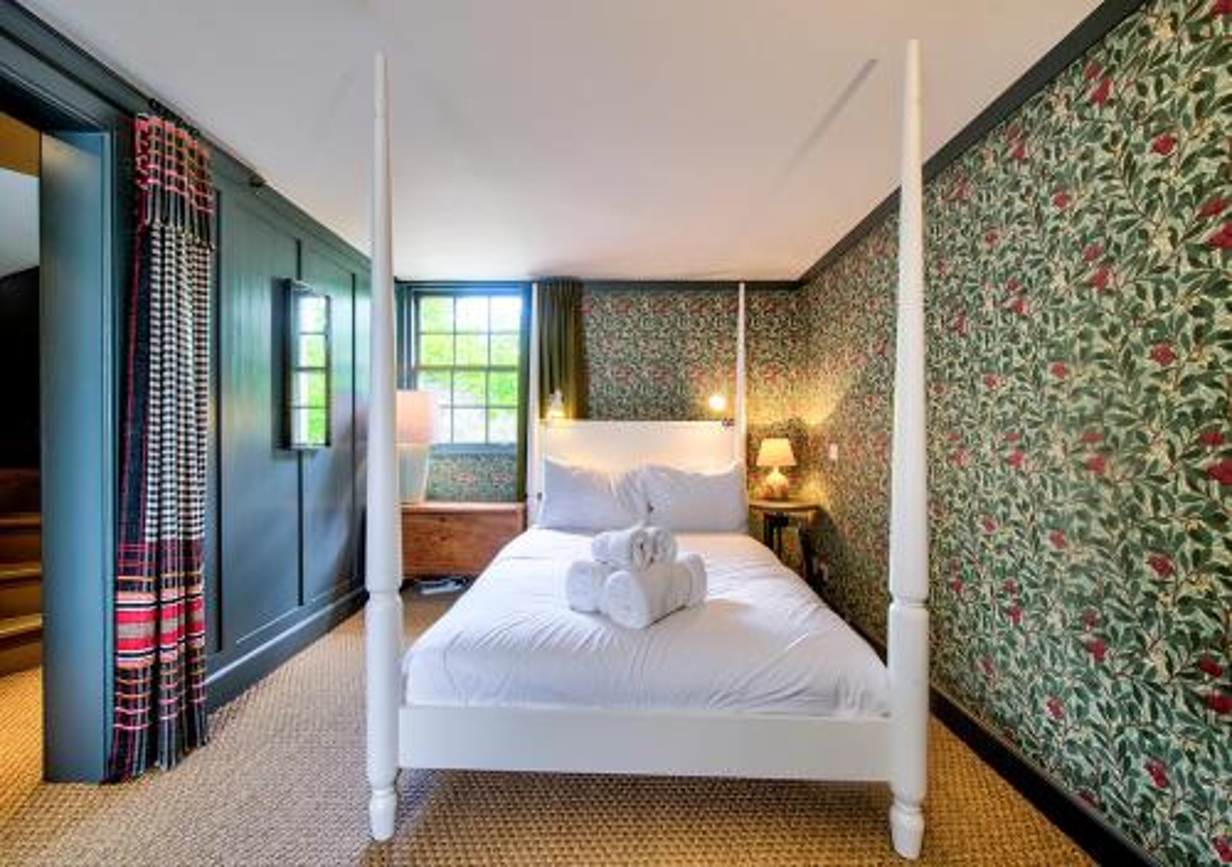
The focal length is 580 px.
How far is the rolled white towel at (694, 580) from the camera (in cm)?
192.8
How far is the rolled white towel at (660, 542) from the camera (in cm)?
194.2
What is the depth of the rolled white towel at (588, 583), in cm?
185.3
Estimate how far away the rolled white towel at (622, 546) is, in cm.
191.9
